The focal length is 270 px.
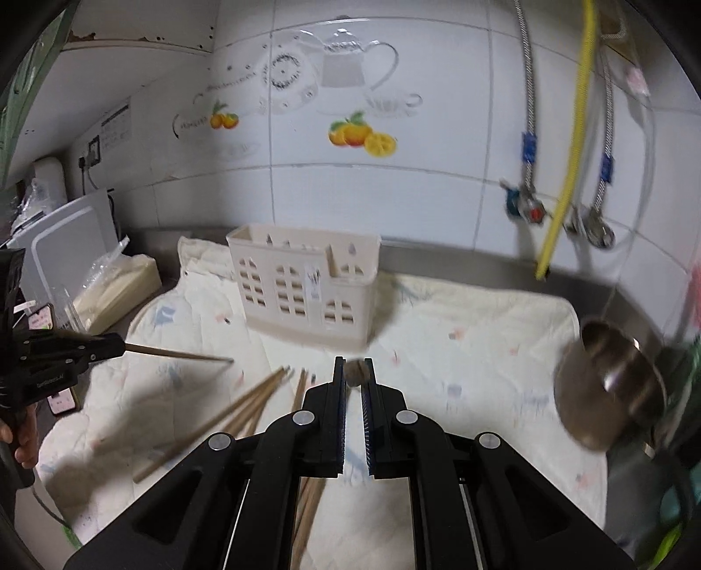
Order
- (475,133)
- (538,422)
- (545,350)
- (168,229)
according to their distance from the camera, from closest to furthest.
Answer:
(538,422) → (475,133) → (545,350) → (168,229)

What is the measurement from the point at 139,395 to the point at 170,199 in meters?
0.415

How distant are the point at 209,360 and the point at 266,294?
0.124 metres

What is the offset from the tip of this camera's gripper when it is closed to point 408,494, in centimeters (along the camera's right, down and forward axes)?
(5.2, 14.1, 6.4)

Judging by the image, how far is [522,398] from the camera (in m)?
0.275

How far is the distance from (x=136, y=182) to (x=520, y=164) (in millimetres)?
789

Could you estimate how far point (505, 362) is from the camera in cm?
33.2

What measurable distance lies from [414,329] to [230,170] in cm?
41.1

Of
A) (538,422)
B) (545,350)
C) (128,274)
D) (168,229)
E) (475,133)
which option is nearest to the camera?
(538,422)

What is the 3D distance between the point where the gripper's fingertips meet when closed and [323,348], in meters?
0.236

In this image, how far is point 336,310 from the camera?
0.326 metres

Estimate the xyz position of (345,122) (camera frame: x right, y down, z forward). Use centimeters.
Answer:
(-0.6, -25.4, 33.0)

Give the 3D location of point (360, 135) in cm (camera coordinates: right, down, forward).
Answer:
(1.6, -23.3, 33.7)

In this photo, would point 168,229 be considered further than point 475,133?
Yes

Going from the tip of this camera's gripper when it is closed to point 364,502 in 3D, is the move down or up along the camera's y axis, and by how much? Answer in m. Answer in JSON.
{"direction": "down", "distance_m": 0.144}

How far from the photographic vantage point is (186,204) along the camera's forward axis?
46.2 centimetres

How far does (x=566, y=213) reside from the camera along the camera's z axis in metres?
0.303

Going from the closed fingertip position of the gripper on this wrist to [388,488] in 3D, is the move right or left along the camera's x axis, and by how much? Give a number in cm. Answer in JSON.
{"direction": "right", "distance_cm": 3.4}

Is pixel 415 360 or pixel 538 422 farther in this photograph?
pixel 415 360

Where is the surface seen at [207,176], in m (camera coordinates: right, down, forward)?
(-0.269, -0.228, 0.421)

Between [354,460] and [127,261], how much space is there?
0.606 meters

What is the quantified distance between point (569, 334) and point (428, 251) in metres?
0.292

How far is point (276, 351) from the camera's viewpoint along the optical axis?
0.354 m

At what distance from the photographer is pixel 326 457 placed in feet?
0.199

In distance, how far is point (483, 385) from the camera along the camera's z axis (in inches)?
11.83

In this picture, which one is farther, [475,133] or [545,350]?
[545,350]

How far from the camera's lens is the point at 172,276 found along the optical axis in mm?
533
